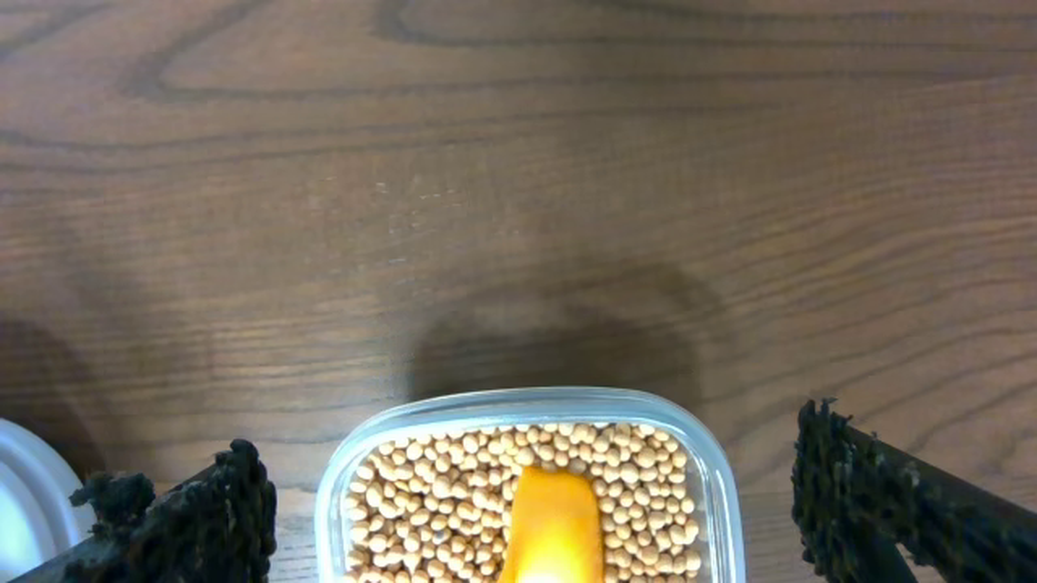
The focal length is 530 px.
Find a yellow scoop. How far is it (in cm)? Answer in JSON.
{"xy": [556, 528], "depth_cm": 19.1}
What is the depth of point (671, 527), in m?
0.209
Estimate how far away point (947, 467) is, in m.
0.258
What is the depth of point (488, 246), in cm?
26.7
